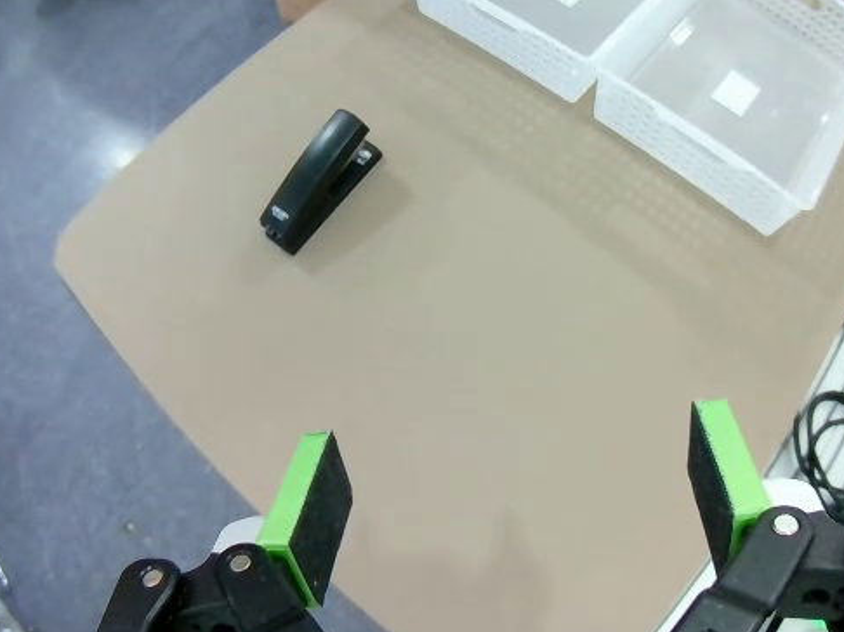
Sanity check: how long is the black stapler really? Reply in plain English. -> The maximum extent of the black stapler is roughly 11.7 centimeters.
